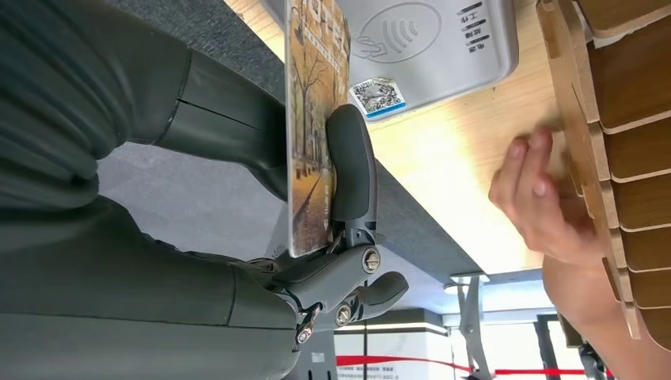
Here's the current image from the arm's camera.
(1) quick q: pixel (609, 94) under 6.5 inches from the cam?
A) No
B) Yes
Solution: B
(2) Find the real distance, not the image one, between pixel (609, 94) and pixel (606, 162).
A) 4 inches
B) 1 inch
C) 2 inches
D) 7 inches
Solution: B
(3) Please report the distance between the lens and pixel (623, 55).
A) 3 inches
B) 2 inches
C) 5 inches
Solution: C
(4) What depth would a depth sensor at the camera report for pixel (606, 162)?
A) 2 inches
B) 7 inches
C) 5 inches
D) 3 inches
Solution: C
